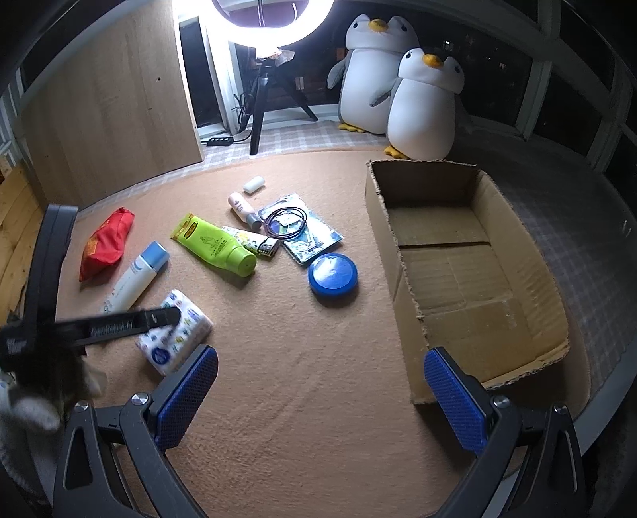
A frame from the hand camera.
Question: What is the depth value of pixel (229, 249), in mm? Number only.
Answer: 258

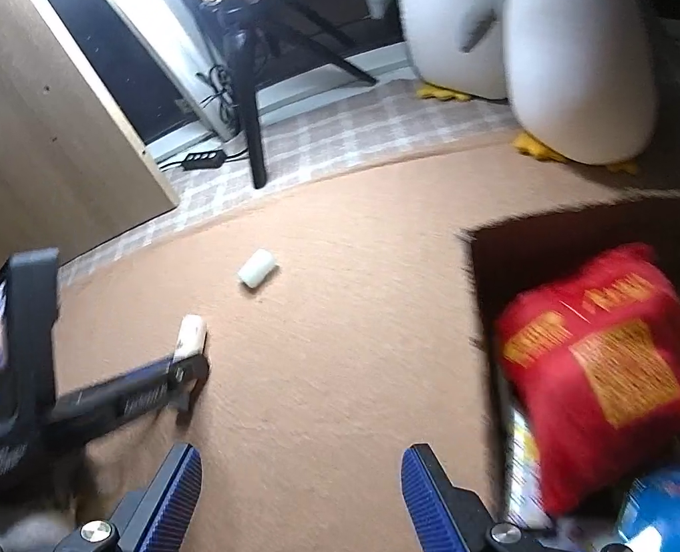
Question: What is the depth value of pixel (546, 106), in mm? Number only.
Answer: 251

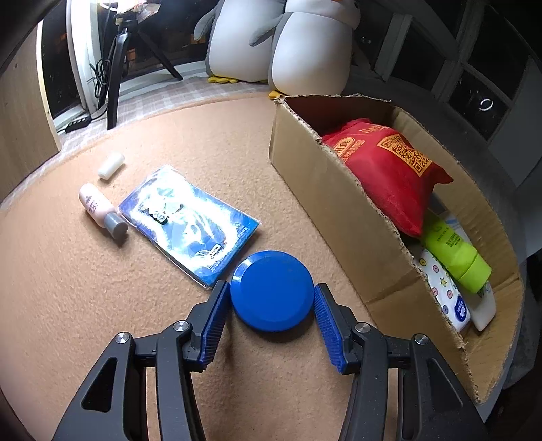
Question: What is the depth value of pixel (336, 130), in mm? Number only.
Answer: 182

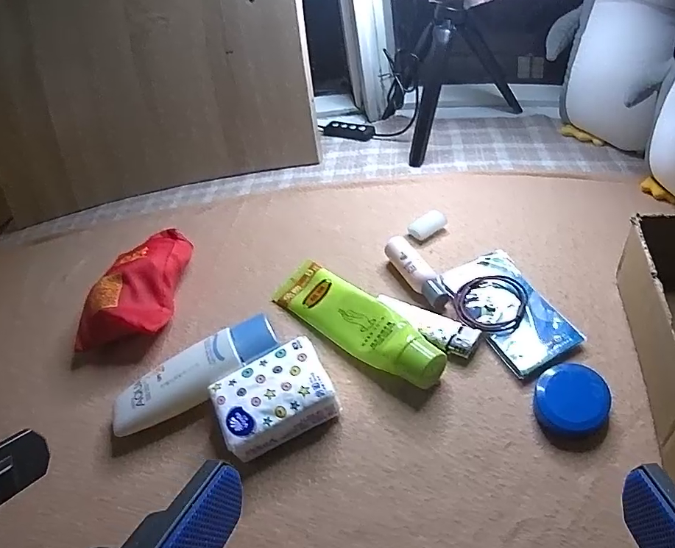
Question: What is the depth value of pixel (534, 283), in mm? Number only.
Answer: 332

